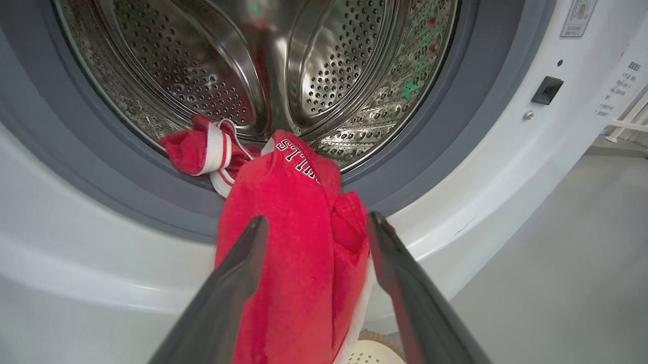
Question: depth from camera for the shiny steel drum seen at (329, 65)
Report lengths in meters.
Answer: 0.432 meters

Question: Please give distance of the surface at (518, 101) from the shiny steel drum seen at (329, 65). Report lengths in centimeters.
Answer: 31.1 centimeters

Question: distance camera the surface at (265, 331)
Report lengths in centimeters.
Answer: 18.7 centimeters

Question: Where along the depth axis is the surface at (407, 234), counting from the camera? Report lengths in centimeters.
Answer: 26.5 centimeters

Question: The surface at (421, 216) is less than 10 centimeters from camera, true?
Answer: No

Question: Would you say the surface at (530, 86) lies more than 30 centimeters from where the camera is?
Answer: No

